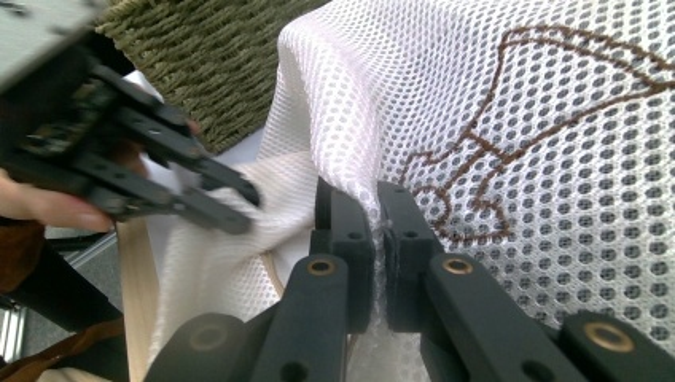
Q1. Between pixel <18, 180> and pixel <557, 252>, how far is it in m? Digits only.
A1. 0.227

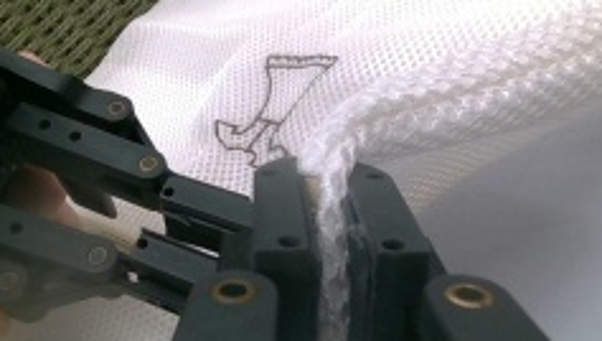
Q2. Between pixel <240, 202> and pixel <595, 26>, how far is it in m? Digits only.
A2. 0.097

